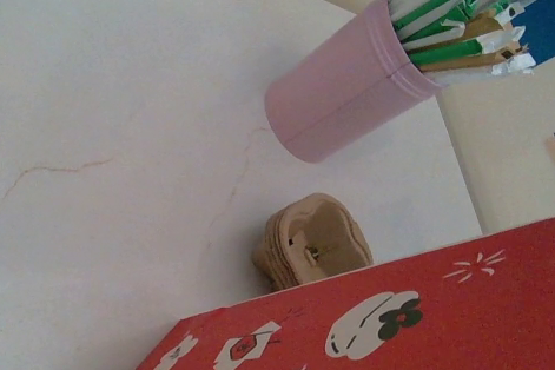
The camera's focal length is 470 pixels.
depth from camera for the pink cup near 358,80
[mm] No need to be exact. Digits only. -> 418
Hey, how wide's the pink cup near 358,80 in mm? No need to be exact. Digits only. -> 98
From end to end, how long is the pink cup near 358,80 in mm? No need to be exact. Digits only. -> 152
